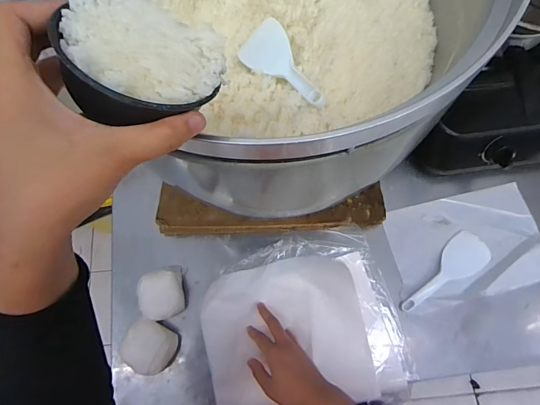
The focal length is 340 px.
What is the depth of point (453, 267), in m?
0.591
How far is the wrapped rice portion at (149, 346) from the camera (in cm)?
56.0
